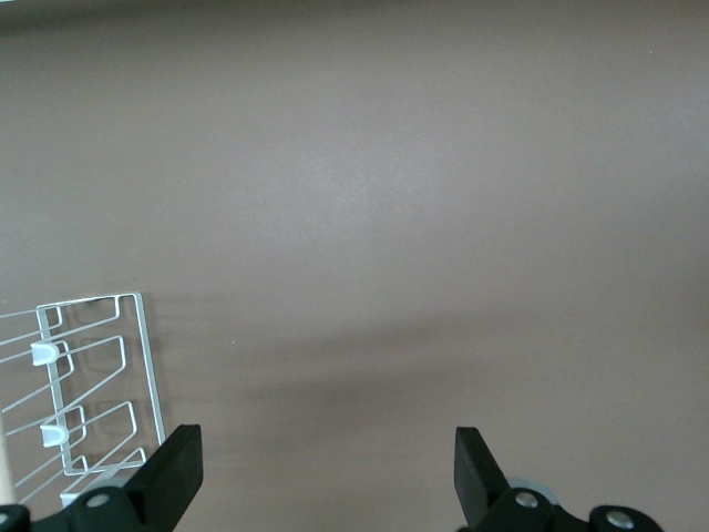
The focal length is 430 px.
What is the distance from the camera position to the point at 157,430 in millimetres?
561

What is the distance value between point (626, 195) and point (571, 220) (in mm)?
76

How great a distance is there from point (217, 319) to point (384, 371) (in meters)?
0.226

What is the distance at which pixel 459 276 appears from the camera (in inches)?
21.50

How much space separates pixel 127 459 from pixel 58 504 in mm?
114

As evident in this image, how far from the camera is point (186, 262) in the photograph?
1.801ft

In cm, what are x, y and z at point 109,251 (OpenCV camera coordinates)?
(-32.0, -2.5, 54.9)

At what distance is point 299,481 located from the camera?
0.566 m

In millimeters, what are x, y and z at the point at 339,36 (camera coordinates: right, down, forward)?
(-23, -290, 528)

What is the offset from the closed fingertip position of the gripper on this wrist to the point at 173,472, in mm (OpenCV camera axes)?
(-45, -2, -37)

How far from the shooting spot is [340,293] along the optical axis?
549 millimetres

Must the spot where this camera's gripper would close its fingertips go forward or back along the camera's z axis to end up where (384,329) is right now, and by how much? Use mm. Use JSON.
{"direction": "forward", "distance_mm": 387}

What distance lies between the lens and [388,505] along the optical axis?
1.859 ft

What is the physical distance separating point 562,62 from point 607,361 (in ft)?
1.256

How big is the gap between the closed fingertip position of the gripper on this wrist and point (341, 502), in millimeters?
472

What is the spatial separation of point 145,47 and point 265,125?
7.03 inches

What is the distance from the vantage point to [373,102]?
1.748 feet

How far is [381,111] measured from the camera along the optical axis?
1.750 ft

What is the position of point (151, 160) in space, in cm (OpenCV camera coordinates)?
(-26.2, -14.0, 54.1)

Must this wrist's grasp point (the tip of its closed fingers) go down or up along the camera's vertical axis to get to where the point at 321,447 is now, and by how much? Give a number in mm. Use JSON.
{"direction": "down", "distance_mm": 170}

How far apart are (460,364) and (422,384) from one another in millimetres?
55

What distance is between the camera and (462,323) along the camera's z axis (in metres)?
0.550
